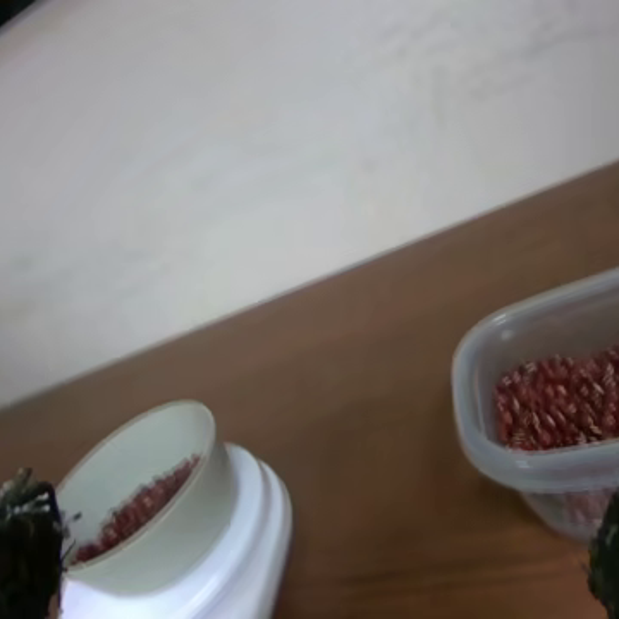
Input: How far forward until the jaws are level with the bowl seen at column 171, row 435? (Unit: centimetres) Leave out the unit.
Output: 23.2
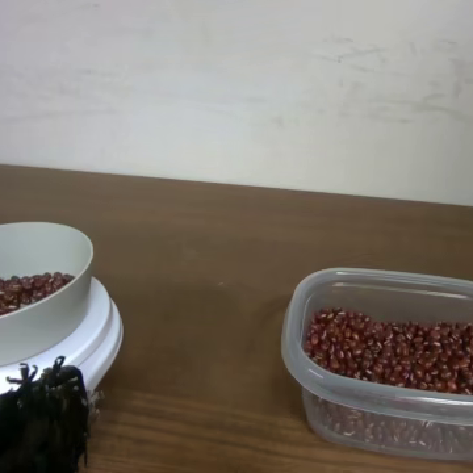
Input: How far forward until the jaws are level with the bowl seen at column 28, row 248? (Unit: centimetres) Leave out the unit.
Output: 22.2
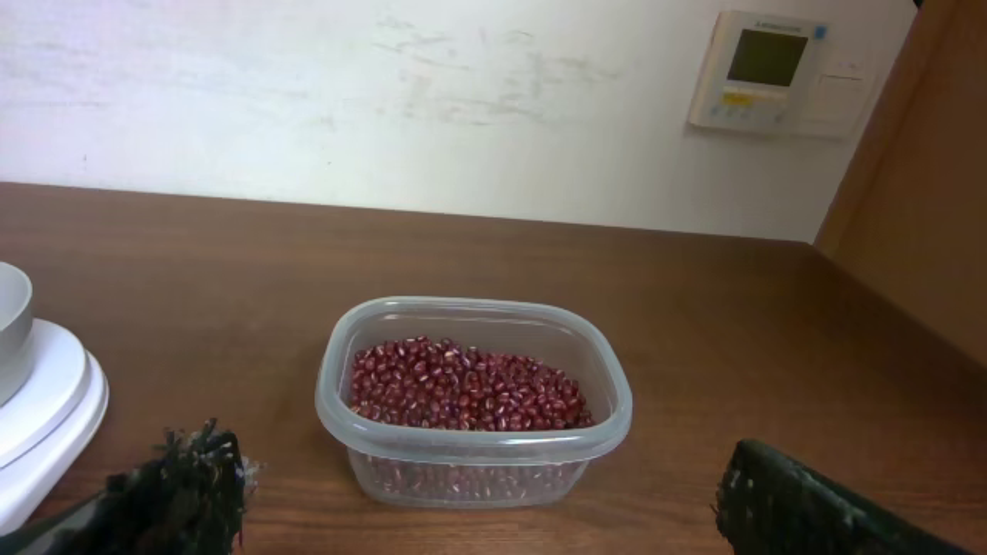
Input: How far forward until the jaws are level with the bowl seen at column 423, row 467? (Unit: centimetres) Leave out the unit.
Output: 10.8
